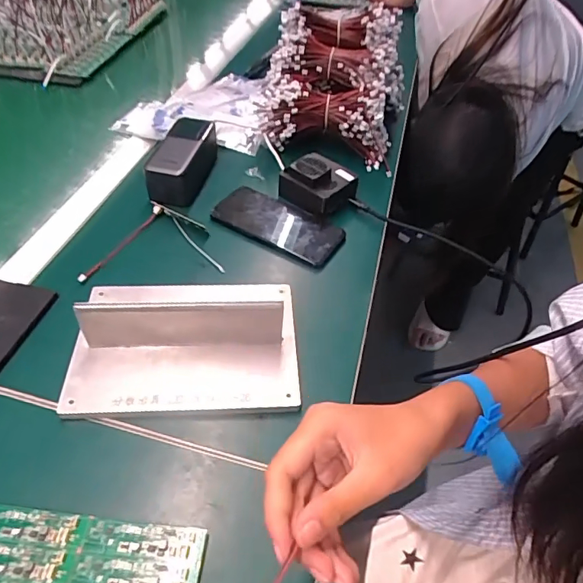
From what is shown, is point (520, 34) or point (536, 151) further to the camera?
point (536, 151)

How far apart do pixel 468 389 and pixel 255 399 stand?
0.561 feet

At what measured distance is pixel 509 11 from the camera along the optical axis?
78.7 cm

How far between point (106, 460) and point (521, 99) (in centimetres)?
84.5

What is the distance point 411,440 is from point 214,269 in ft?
0.999

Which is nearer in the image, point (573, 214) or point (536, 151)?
point (536, 151)

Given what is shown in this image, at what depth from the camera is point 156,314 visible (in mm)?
392

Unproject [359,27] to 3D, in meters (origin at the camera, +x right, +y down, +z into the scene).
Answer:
(0.094, -0.368, 0.648)

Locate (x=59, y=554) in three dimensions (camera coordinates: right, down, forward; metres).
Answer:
(-0.157, 0.178, 0.316)

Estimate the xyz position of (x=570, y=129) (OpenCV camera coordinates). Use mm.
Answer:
(611, -355, 1028)

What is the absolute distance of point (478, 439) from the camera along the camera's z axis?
0.332 m

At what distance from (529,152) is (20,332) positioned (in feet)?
2.964

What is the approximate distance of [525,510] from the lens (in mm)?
258

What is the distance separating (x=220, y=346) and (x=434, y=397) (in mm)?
198

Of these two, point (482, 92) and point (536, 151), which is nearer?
point (482, 92)

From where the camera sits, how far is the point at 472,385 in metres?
0.333

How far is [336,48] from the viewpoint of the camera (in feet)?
2.141

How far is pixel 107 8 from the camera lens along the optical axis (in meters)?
0.972

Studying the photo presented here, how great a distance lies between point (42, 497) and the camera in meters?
0.344

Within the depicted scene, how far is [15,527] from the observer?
32.5 centimetres

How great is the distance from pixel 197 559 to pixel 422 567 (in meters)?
0.243

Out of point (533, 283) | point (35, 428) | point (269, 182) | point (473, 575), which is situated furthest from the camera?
point (533, 283)

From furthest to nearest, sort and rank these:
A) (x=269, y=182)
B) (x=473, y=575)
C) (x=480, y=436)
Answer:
(x=269, y=182)
(x=473, y=575)
(x=480, y=436)
